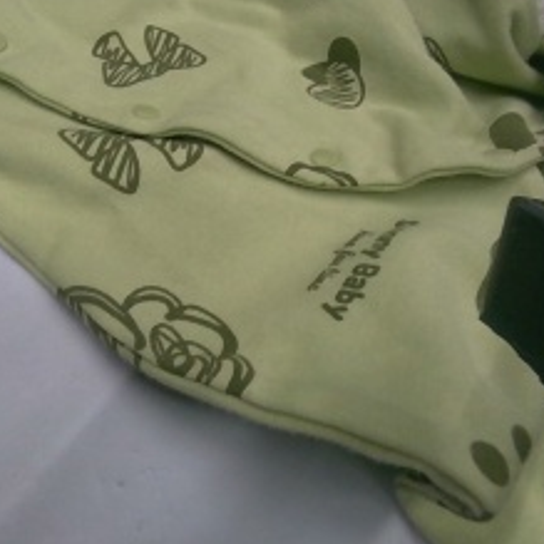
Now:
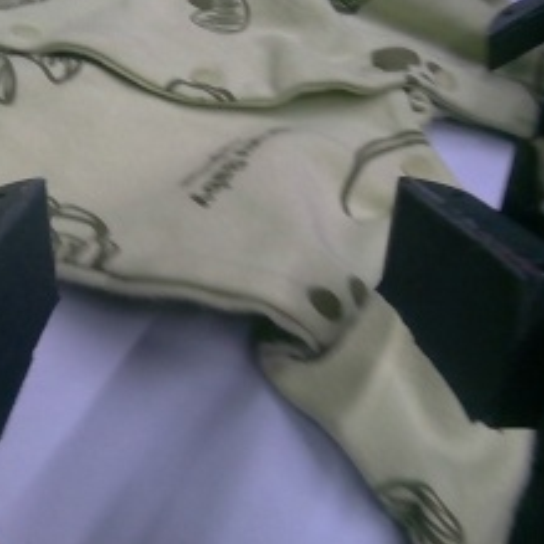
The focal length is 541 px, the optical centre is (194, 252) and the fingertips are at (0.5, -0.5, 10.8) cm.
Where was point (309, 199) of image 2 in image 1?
[453, 317]
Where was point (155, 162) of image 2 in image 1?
[278, 258]
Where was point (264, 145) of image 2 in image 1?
[394, 242]
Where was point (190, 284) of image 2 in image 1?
[337, 427]
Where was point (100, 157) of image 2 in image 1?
[223, 252]
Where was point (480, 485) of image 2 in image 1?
out of view
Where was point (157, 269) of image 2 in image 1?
[299, 403]
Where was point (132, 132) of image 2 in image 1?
[254, 223]
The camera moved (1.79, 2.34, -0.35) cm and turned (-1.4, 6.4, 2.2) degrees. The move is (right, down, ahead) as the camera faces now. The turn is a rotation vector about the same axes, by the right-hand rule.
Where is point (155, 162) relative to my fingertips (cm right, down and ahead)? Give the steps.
In image 1: (278, 258)
Lens distortion: small
Corrected for the turn = (278, 258) rotated by (1.4, -6.4, -2.2) degrees = (217, 243)
Parallax in y = 243 - 162 = 81 px
Pixels from centre = 243 - 252 = -9 px
Depth = (focal length * move down - pixels from centre * move ahead) / parallax = (541 * 2.34 - (-9) * (-0.35)) / 81 = (1265.94 - 3.15) / 81 = 1262.79 / 81 = 15.6 cm
Right of the camera = (x - centre x) * depth / focal length = (155 - 194) * 15.6 / 541 = -1.1 cm
Down from the camera = (y - centre y) * depth / focal length = (162 - 252) * 15.6 / 541 = -2.6 cm
From the fingertips = (right, down, depth) - fingertips = (-1.1, -2.6, 15.6) - (0.5, -0.5, 10.8) = (-1.6, -2.1, 4.8) cm
Is that point where the fingertips would close? no
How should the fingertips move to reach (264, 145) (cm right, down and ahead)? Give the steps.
In image 1: (394, 242)
Lens distortion: small
Corrected for the turn = (394, 242) rotated by (1.4, -6.4, -2.2) degrees = (327, 223)
Parallax in y = 223 - 145 = 78 px
Pixels from centre = 223 - 252 = -29 px
Depth = (focal length * move down - pixels from centre * move ahead) / parallax = (541 * 2.34 - (-29) * (-0.35)) / 78 = (1265.94 - 10.15) / 78 = 1255.79 / 78 = 16.1 cm
Right of the camera = (x - centre x) * depth / focal length = (264 - 194) * 16.1 / 541 = 2.1 cm
Down from the camera = (y - centre y) * depth / focal length = (145 - 252) * 16.1 / 541 = -3.2 cm
From the fingertips = (right, down, depth) - fingertips = (2.1, -3.2, 16.1) - (0.5, -0.5, 10.8) = (1.6, -2.7, 5.3) cm
Is that point where the fingertips would close? no
